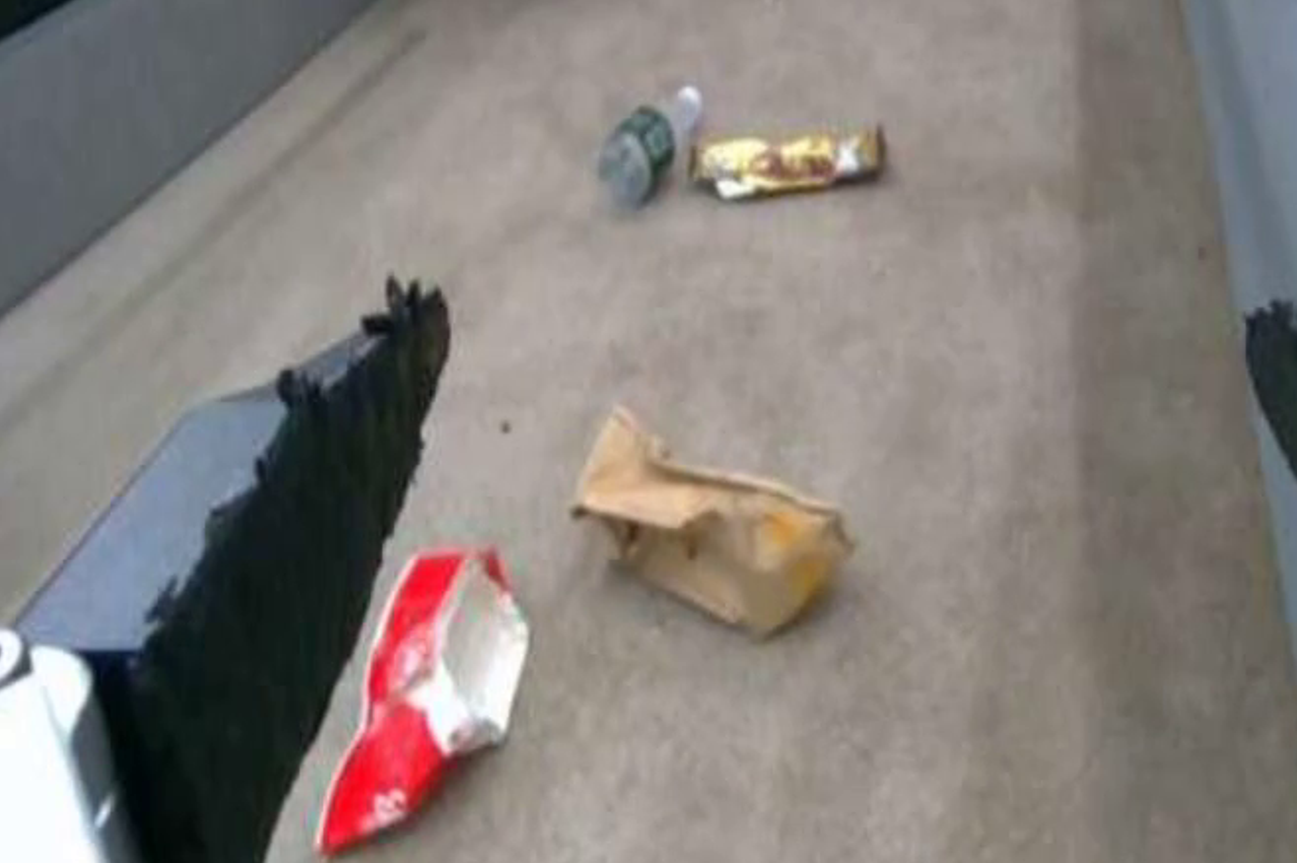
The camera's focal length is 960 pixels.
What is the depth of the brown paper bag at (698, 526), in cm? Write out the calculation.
True size ≈ 17.1 cm
Endpoints: (583, 473), (823, 584)
Size in pixels = √((823 − 583)² + (584 − 473)²) = 264 px
Depth = focal length × true size / size in pixels = 960 × 17.1 / 264 = 62.2 cm
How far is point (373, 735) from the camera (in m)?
0.575
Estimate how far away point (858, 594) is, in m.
0.642
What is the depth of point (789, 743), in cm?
57.4
